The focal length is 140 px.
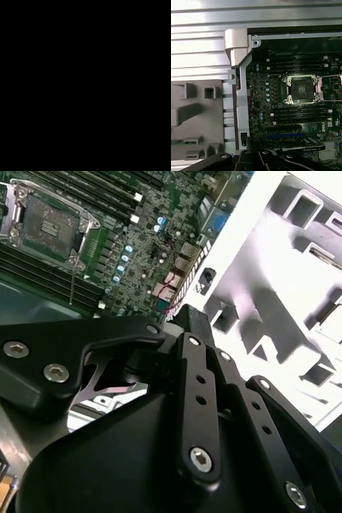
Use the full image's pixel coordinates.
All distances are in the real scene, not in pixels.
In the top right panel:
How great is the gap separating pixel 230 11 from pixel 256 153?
1.239 feet

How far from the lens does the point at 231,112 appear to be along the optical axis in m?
0.375

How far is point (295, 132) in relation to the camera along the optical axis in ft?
1.212

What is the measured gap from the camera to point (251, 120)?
36.0 cm

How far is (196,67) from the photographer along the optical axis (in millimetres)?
369

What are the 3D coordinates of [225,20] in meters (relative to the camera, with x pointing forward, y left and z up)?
(0.381, 0.086, 0.177)

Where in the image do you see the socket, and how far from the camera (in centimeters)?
(303, 89), 37.4 centimeters

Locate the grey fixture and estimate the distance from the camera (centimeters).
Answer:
(213, 117), 36.4 centimeters

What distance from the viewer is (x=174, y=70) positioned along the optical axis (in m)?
0.364

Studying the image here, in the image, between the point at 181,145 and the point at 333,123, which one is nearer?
the point at 181,145

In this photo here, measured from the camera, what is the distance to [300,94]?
373mm

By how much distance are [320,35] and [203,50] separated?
0.928ft

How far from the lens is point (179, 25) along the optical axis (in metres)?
0.369

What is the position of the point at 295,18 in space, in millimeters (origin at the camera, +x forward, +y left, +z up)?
(398, -107, 186)

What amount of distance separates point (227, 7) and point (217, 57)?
0.139 m

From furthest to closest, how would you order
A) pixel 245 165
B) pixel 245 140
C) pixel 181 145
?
1. pixel 181 145
2. pixel 245 140
3. pixel 245 165

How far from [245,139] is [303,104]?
0.711 ft

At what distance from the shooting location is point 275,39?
0.222 meters

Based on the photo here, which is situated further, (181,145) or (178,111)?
(181,145)
